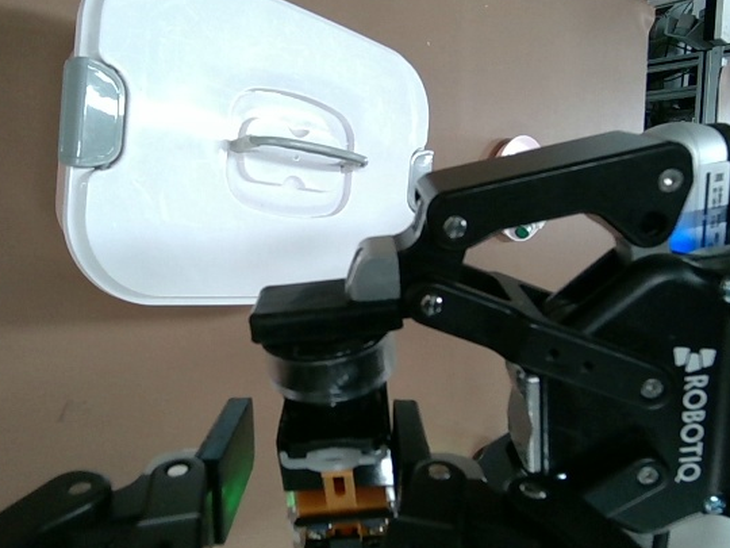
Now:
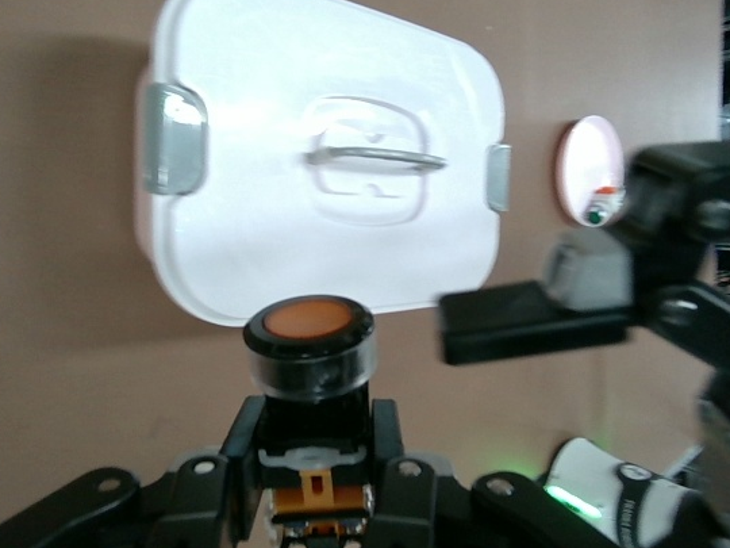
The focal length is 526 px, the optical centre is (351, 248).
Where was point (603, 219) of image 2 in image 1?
[529, 235]
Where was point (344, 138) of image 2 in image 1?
[267, 129]
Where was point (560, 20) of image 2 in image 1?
[497, 43]
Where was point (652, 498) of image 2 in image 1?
hidden
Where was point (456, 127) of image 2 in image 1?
[382, 130]
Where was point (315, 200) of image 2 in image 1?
[236, 187]
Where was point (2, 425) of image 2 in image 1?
out of view
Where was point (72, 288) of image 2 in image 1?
out of view
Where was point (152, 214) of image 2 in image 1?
[66, 187]
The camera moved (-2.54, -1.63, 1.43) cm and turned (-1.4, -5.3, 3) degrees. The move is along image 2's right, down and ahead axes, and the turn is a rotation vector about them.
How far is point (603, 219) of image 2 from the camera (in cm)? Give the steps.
Match in image 1: (529, 235)
Lens distortion: small
With the camera's turn undone = (529, 235) rotated by (1.4, 5.3, -3) degrees = (584, 210)
Disparity in x = 584 - 603 = -19 px
Pixels from centre = 584 - 351 = 233 px
Depth = (focal length × move right - pixels from centre × move ahead) / disparity = (526 × (-2.54) - 233 × 1.43) / (-19) = (-1336.04 - 333.19) / (-19) = -1669.23 / (-19) = 87.9 cm
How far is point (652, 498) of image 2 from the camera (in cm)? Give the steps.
Match in image 1: hidden, so can't triangulate
Depth by eye ≈ 77.0 cm
